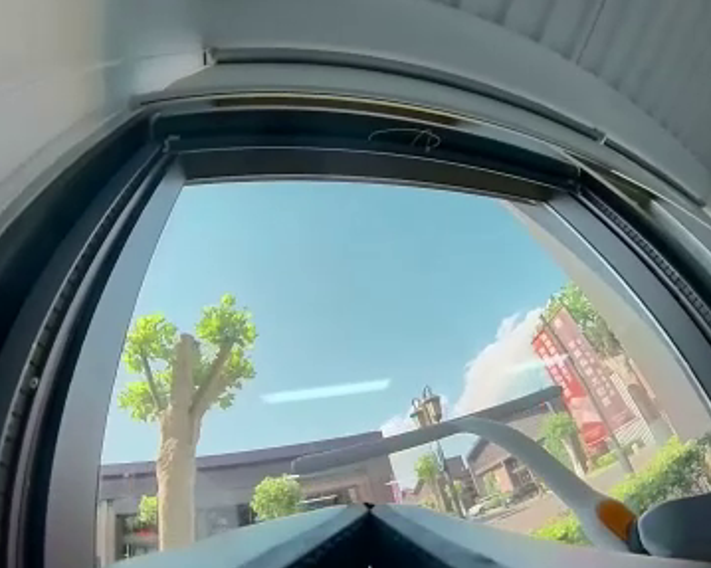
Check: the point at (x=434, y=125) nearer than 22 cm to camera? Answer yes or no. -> No
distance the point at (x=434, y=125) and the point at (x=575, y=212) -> 35.8 cm
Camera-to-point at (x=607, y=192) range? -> 51.4 cm
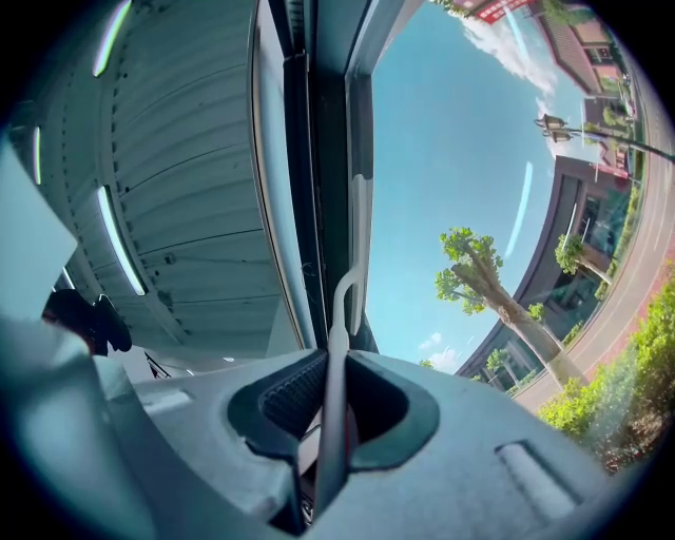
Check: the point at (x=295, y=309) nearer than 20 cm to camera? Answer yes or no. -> No
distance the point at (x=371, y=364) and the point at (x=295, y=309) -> 28.8 cm
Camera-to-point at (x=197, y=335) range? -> 171.3 cm
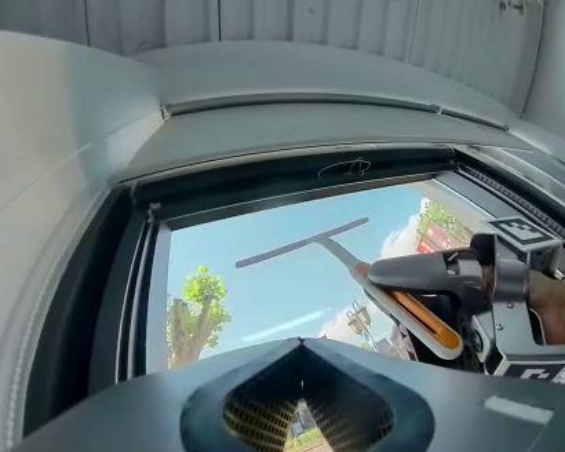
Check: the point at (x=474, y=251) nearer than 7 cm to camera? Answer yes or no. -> No
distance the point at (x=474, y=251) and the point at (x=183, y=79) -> 108.7 cm
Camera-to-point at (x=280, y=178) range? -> 34.3 cm
